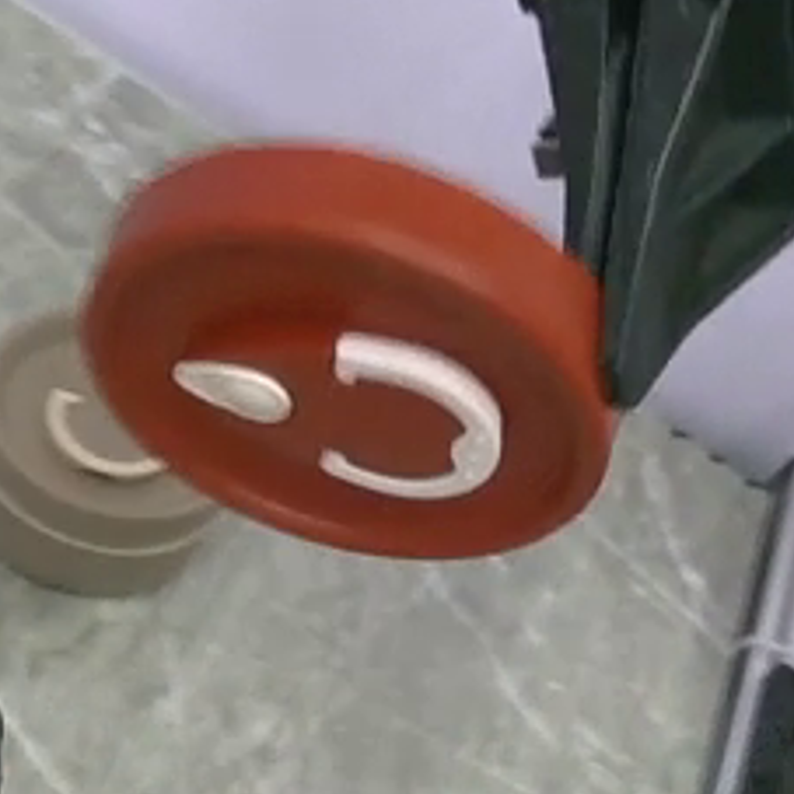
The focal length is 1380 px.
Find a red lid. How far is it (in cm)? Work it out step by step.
Position in the image: (330, 330)
Opposite edges: (103, 267), (611, 436)
Size in the image = √((611 - 103)² + (436 - 267)²) = 535 px
Real size ≈ 10.3 cm
Depth = focal length × real size / size in the image = 1380 × 10.3 / 535 = 26.6 cm
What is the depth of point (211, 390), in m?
0.282
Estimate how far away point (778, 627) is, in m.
0.799
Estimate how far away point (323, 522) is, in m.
0.320
